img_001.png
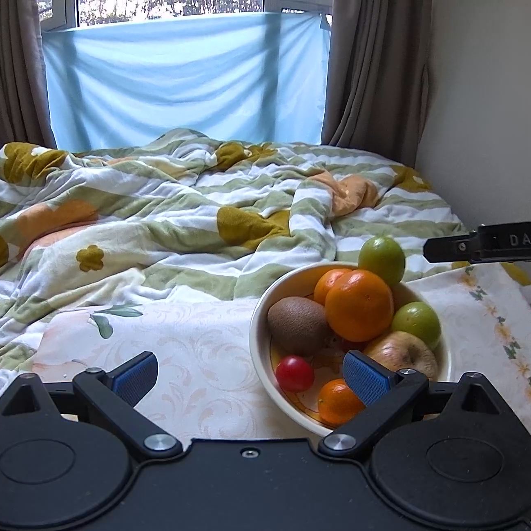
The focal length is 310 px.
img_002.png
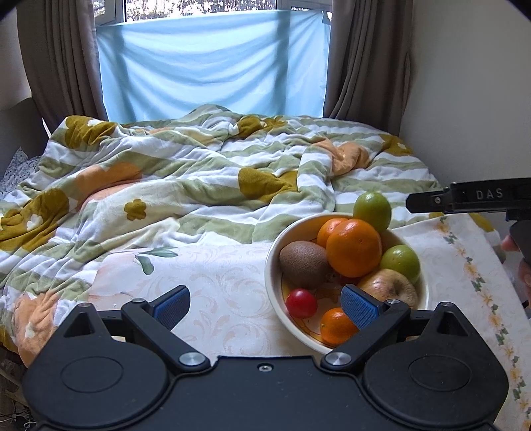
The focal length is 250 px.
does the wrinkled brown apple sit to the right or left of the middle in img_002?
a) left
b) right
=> b
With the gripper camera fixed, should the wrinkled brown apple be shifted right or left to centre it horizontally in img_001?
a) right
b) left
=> b
